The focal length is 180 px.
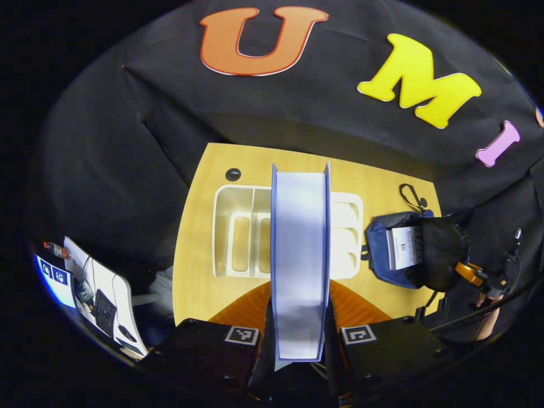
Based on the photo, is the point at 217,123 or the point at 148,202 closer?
the point at 217,123

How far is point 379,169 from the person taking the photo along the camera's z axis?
66.0 cm

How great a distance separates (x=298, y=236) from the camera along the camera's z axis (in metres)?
0.114

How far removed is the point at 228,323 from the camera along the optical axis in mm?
75

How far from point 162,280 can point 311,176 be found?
1.450 metres

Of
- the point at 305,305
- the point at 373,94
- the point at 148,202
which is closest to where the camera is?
the point at 305,305

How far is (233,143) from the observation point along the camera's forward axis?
63.6cm

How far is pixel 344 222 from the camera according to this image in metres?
0.379

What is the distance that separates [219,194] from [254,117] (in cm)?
30.0

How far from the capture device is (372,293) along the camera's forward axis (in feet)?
1.511

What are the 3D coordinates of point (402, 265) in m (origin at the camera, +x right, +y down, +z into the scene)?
(0.414, 0.232, 0.440)

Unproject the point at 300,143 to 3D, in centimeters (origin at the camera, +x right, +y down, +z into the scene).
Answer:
(9.3, -24.5, 59.5)

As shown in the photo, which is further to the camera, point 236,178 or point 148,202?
point 148,202

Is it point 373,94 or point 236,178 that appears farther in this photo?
point 236,178

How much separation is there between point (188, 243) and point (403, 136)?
2.532 ft

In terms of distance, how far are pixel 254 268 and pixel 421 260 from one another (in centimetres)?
57.0

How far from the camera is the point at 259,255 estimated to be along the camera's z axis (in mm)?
473

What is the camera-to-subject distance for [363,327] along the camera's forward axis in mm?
57

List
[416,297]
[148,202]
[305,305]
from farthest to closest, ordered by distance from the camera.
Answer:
[148,202] > [416,297] > [305,305]

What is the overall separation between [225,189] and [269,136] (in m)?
0.308

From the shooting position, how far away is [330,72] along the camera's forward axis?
11.91 inches

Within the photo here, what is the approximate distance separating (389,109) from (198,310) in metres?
0.846

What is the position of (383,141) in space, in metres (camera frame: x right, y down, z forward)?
(0.367, -0.244, 0.485)
